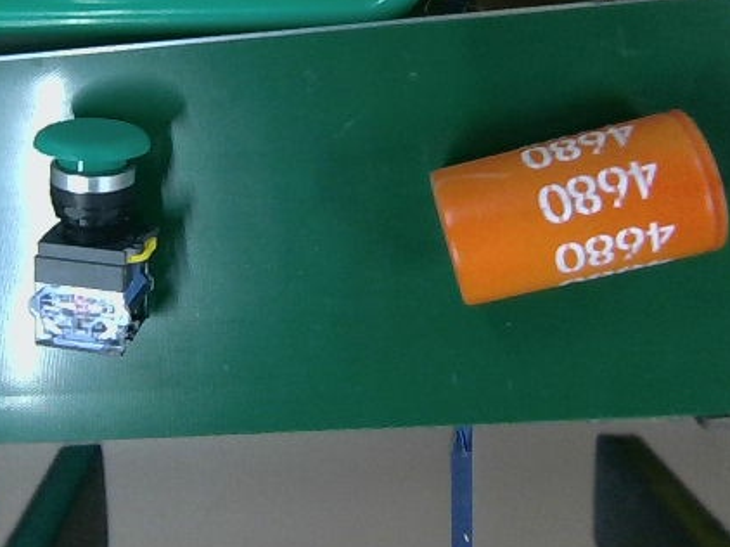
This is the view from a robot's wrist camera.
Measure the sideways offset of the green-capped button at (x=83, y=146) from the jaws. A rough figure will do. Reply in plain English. From here, 0.08 metres to the left.
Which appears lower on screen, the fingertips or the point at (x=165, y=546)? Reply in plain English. In the image, the point at (x=165, y=546) appears lower than the fingertips.
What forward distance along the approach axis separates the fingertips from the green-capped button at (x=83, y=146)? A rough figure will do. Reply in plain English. Around 0.11 metres forward.
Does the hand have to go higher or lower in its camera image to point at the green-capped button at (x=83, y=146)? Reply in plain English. Up from the camera's view.
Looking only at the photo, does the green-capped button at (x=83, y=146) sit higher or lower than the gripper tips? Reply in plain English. The green-capped button at (x=83, y=146) is higher in the photo.
